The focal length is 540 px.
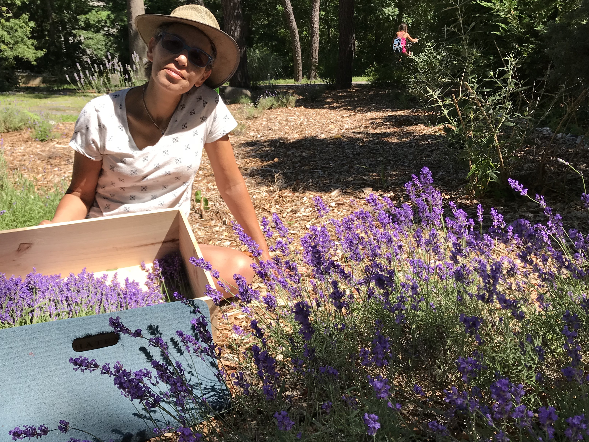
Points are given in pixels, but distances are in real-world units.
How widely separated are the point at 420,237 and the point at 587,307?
3.00 feet

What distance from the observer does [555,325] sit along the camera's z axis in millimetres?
1815

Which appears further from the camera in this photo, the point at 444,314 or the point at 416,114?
the point at 416,114

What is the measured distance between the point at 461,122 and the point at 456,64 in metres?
1.15

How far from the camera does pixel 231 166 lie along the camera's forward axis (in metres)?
3.09

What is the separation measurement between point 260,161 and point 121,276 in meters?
3.77

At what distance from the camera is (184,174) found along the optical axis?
9.89ft

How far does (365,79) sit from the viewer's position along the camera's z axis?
65.2 feet

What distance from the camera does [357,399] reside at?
4.82 ft

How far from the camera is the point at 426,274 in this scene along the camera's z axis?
2.25 metres

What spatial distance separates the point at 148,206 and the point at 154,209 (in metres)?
0.04

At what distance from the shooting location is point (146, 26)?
2.86 m

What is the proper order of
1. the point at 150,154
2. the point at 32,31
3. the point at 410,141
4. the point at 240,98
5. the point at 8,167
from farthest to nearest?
the point at 32,31 > the point at 240,98 > the point at 410,141 > the point at 8,167 > the point at 150,154

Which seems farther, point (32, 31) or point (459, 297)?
point (32, 31)

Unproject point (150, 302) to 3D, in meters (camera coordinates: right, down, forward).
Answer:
(-0.70, 0.40, 2.63)

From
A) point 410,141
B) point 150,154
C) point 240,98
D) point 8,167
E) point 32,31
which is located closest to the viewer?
point 150,154

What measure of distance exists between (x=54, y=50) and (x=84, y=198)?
75.0 feet

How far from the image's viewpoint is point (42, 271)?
2737mm

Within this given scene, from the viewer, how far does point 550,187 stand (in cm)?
437

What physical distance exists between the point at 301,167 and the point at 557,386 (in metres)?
4.67

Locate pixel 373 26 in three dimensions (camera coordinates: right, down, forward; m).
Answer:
(3.95, -9.77, 27.52)

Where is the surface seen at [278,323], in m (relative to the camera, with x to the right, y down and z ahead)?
(-0.06, 0.37, 1.94)

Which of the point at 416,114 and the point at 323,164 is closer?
the point at 323,164
